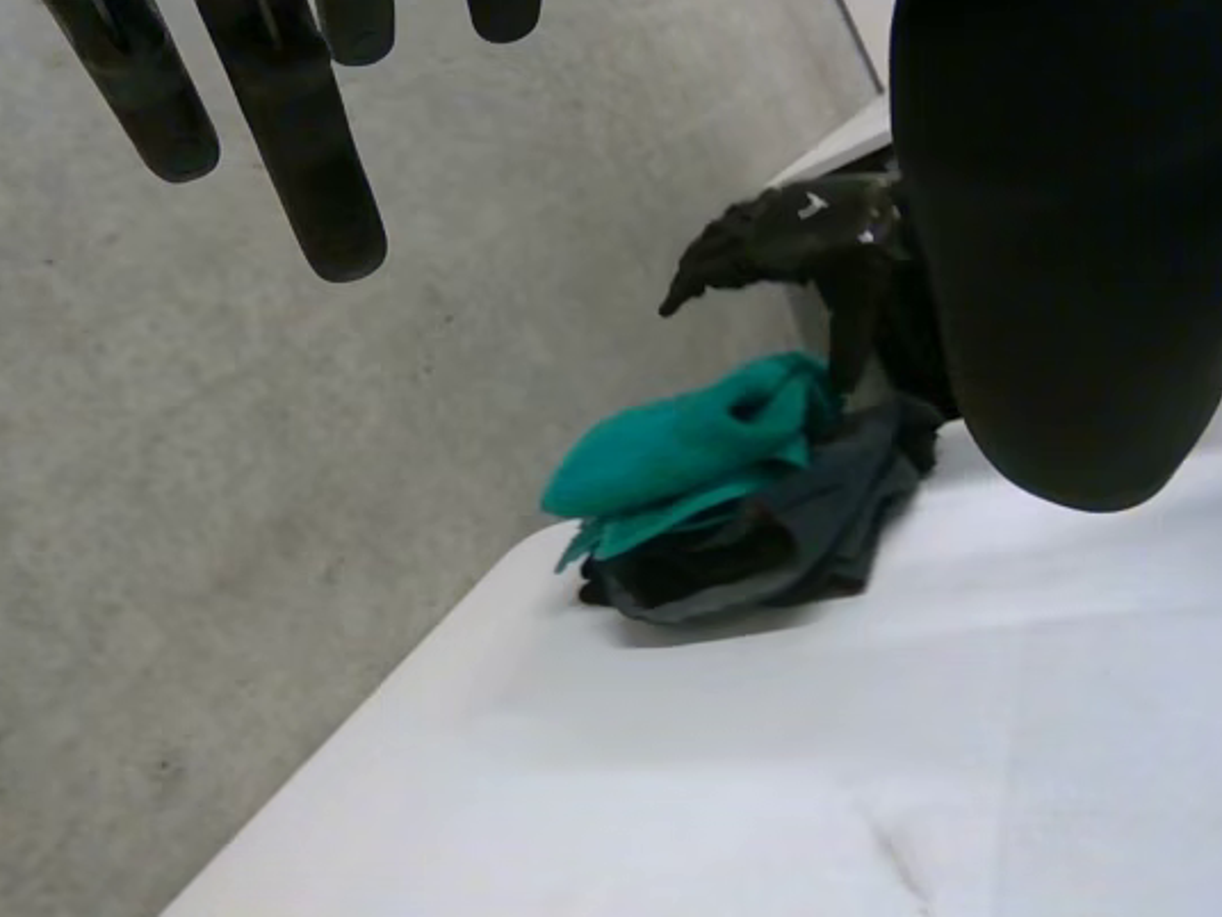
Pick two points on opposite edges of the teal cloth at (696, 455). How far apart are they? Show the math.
True size ~ 21.9 cm
Endpoints: (550, 512), (837, 402)
Apparent size = sqrt((837 - 550)**2 + (512 - 402)**2) = 307 px
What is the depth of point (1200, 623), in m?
0.384
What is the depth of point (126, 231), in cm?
74.3
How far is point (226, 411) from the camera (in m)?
0.764
